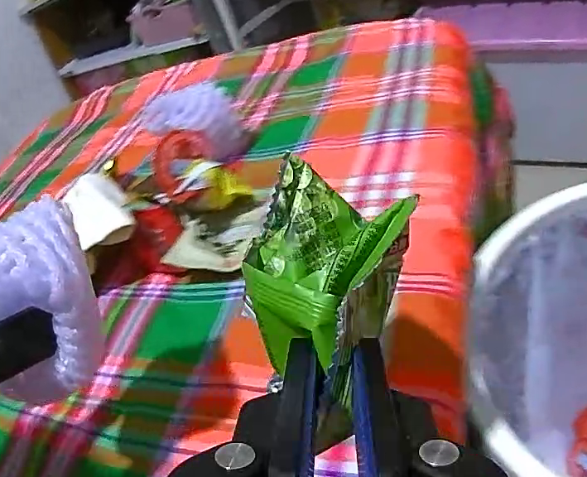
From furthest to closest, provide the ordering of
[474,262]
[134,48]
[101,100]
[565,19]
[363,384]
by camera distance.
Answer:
[134,48]
[565,19]
[101,100]
[474,262]
[363,384]

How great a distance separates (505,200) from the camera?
44.5cm

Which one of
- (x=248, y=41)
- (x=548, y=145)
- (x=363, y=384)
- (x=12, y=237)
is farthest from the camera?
(x=248, y=41)

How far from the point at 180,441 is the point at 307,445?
0.496ft

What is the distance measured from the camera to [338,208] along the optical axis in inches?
5.93

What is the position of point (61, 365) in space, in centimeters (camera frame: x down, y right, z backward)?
(4.5, -8.3, -16.4)

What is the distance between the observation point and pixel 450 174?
0.990 feet

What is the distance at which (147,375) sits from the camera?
0.827ft

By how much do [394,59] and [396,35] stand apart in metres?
0.058

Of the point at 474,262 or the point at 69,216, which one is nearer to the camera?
the point at 69,216

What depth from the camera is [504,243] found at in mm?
302

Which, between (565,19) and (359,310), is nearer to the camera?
(359,310)

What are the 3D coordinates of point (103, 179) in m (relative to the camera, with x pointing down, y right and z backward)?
(-0.042, -0.137, -0.345)

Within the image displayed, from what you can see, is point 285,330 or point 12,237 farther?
point 12,237

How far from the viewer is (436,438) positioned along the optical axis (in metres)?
0.084

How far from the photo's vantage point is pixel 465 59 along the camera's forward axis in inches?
17.44

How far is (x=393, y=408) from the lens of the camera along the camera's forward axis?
0.092 metres

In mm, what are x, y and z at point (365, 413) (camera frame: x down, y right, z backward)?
(34, 13, -93)

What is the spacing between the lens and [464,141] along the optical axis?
33.4 centimetres

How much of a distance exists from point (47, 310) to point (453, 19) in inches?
43.27

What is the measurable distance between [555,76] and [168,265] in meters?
0.881

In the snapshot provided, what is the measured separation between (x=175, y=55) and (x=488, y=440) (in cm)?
129.5

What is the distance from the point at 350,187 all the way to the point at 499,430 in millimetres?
170
